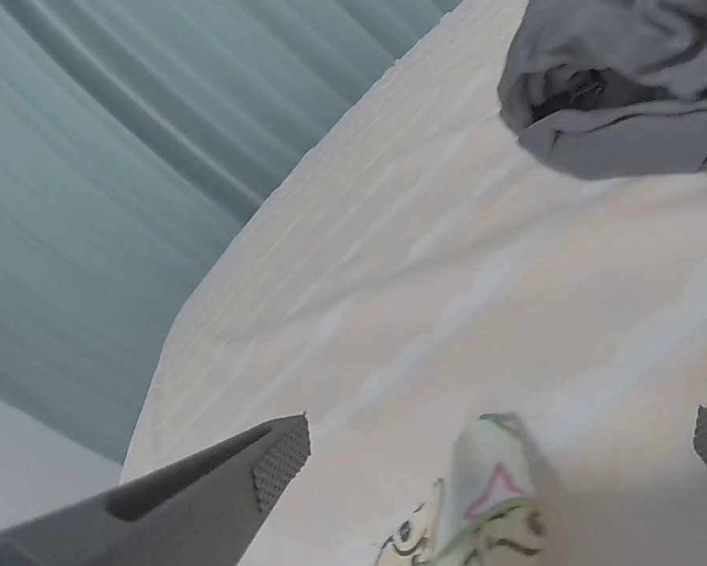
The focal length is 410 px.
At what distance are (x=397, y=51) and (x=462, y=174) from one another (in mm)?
1010

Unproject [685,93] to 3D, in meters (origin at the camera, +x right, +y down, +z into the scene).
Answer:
(0.099, -0.057, 0.089)

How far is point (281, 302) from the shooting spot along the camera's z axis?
1.390 feet

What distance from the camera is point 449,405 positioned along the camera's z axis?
0.162 m

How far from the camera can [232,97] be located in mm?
1141

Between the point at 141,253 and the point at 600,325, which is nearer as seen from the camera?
the point at 600,325

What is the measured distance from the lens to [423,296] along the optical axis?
0.218m

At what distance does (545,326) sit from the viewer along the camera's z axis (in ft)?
0.461

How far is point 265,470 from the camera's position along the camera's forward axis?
0.289ft

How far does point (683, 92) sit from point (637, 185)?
0.049 meters

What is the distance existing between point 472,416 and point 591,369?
0.050 meters

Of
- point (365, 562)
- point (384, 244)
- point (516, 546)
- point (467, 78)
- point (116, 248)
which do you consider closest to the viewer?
point (516, 546)

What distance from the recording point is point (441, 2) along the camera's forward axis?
0.999 meters

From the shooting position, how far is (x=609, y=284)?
4.87 inches

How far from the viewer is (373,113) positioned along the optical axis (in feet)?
2.082

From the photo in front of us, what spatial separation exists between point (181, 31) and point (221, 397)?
106.4 cm

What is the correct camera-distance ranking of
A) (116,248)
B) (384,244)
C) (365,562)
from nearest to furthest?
1. (365,562)
2. (384,244)
3. (116,248)

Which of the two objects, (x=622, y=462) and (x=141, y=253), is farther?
(x=141, y=253)

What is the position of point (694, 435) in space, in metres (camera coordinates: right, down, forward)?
(0.080, 0.042, 0.077)

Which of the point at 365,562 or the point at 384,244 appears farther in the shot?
the point at 384,244

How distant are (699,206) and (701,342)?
51mm

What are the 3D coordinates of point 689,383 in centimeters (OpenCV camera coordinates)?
(8.7, 3.1, 8.6)

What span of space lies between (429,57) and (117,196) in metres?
1.141
